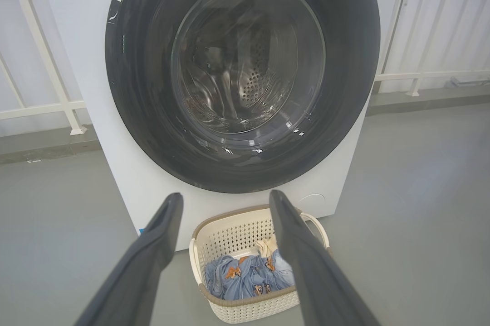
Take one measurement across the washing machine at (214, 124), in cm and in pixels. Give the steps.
Real size ≈ 56.6 cm
Opposite edges: (93, 124), (361, 124)
Apparent size = 361 - 93 = 268 px
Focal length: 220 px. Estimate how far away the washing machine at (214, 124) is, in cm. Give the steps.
Depth = focal length × real size / apparent size = 220 × 56.6 / 268 = 46.5 cm
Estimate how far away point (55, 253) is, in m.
0.619
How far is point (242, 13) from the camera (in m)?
0.371
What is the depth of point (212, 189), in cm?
47.4
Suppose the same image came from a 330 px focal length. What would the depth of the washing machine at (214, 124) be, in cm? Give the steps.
Depth = focal length × real size / apparent size = 330 × 56.6 / 268 = 69.7 cm
